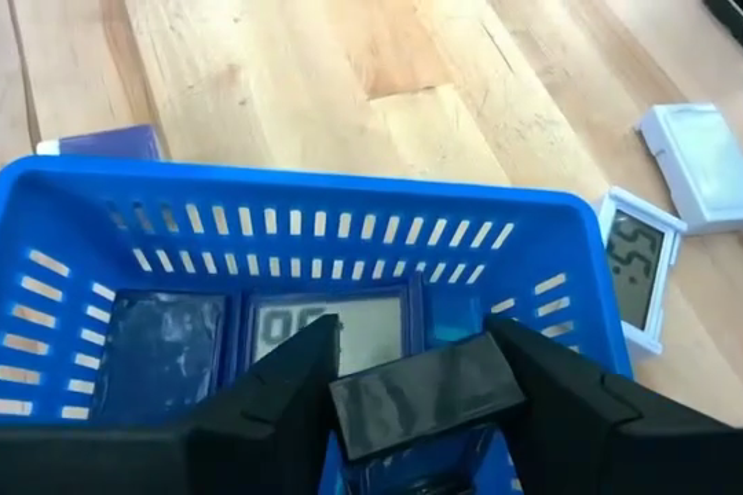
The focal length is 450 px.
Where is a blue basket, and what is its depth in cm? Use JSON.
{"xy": [74, 239], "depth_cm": 12.0}
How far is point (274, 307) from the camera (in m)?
0.15
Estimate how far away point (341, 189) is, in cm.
11.4
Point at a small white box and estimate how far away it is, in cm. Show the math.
Location: (717, 194)
Opposite edges: (673, 105), (733, 230)
Size in pixels = sqrt((733 - 673)^2 + (230 - 105)^2) = 139 px
Real size: about 6.4 cm
Depth = focal length * real size / size in pixels = 450 * 6.4 / 139 = 20.7 cm
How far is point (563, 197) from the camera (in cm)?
12.4
